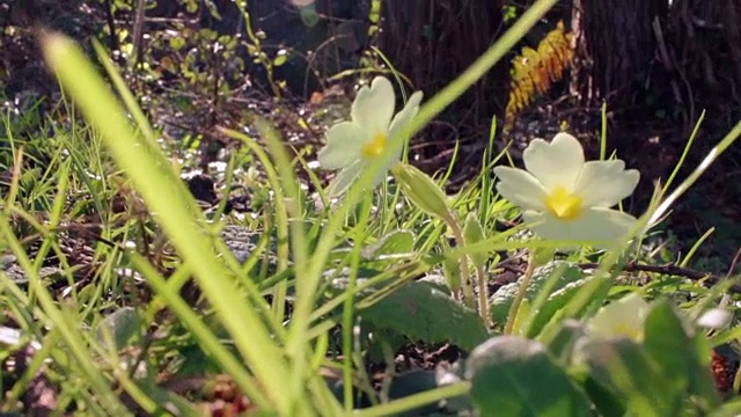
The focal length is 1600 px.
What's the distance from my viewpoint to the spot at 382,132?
around 39.3 cm

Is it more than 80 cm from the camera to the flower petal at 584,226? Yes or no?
no

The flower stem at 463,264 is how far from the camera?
around 38.1 cm

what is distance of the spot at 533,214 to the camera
around 35.6 cm

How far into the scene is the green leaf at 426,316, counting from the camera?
around 35.2 cm

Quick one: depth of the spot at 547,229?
around 35.3 cm

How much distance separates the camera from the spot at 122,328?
around 34.1 cm

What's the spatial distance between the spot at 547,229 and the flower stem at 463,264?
around 3.4 cm

